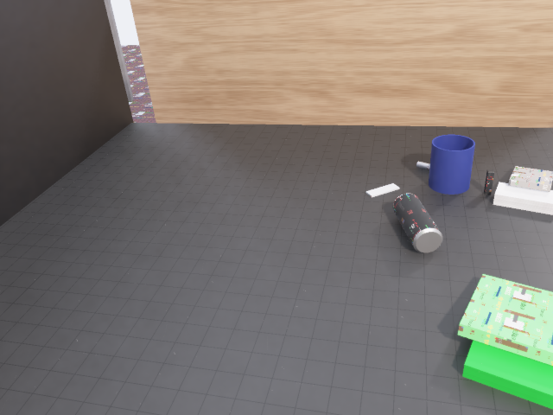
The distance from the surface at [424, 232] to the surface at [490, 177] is 263mm.
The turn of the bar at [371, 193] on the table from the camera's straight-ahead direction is 69 degrees.
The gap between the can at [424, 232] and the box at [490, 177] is 163mm.
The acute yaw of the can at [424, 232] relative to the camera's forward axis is 2 degrees.
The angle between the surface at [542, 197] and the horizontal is 1 degree.
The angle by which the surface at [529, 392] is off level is 89 degrees.
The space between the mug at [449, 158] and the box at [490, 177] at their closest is 31mm.
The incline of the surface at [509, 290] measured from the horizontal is 9 degrees.
